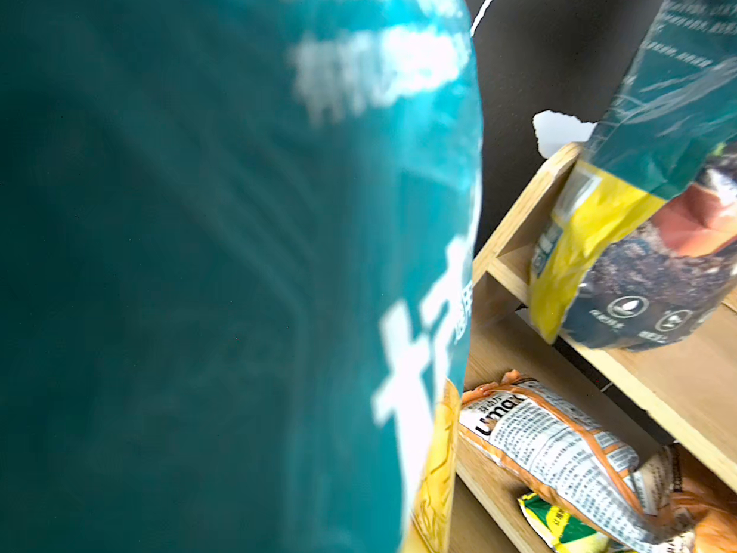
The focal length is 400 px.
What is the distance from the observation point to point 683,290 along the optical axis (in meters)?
0.212

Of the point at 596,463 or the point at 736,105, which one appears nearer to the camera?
the point at 736,105

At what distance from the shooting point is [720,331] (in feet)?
1.264

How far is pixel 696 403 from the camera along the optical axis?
275 mm

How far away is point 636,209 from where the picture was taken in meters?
0.204

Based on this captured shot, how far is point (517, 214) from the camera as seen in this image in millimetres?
274

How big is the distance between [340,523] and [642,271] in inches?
7.57

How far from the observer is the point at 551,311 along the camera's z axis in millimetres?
230

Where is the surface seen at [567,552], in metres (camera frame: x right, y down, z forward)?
(0.138, 0.183, 0.315)

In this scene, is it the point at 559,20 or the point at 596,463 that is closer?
the point at 596,463

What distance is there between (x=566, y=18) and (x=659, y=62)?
22.1cm

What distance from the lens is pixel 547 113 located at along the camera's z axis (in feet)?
1.517

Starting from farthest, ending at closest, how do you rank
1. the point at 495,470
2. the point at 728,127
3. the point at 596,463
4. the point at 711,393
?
the point at 495,470, the point at 596,463, the point at 711,393, the point at 728,127

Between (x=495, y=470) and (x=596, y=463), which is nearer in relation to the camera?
(x=596, y=463)

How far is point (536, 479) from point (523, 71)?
0.366 meters

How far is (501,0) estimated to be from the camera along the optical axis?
1.378 ft

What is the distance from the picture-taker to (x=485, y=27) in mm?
433

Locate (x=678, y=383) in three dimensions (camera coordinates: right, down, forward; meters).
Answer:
(0.187, 0.061, 0.282)

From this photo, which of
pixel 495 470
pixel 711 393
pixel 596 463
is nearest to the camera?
pixel 711 393

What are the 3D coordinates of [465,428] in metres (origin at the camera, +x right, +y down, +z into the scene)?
(0.080, 0.123, 0.368)

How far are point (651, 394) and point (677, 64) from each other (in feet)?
0.550

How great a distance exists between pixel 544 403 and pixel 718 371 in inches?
4.47

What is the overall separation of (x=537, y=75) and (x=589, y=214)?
0.290 meters
